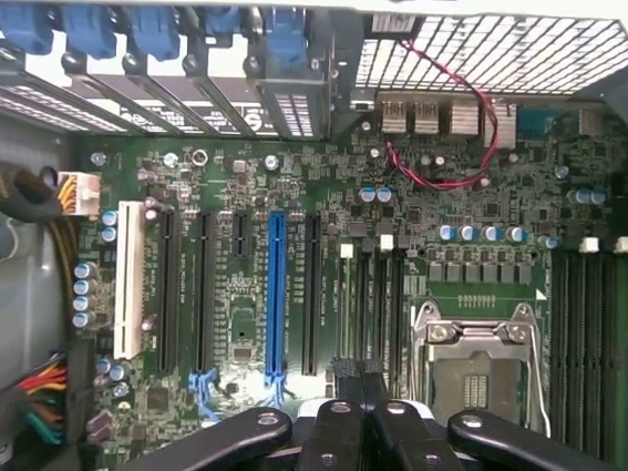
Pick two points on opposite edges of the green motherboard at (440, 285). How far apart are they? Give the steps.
Physical span ≈ 27.8 cm
Edge pixels: (144, 290), (622, 283)
Span in the image = √((622 - 144)² + (290 - 283)²) = 478 px
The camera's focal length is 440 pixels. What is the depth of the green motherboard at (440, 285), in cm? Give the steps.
Distance = focal length × physical span / span in the image = 440 × 27.8 / 478 = 25.6 cm
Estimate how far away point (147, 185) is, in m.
0.251
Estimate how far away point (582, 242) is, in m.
0.240
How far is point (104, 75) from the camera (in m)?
0.150
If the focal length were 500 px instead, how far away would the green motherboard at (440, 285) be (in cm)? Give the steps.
Distance = focal length × physical span / span in the image = 500 × 27.8 / 478 = 29.1 cm
